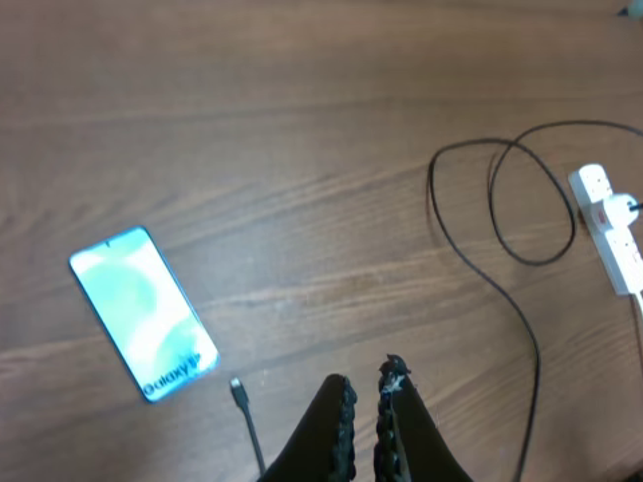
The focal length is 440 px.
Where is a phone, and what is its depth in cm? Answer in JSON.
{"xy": [142, 307], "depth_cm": 41.2}
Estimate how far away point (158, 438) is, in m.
0.400
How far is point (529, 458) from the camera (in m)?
0.544
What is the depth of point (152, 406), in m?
0.404
